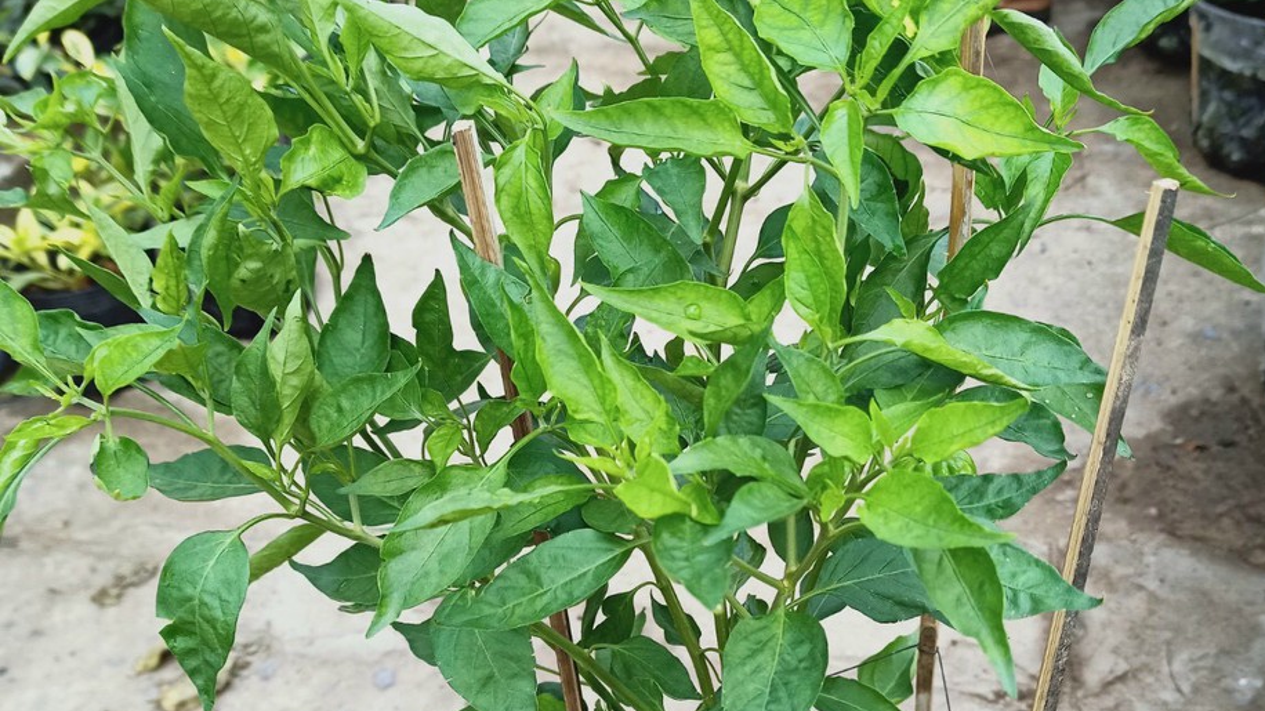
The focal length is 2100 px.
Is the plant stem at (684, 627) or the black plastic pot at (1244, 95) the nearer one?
The plant stem
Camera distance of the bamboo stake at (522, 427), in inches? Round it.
41in
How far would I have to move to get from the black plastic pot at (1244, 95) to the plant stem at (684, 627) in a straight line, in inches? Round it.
63in
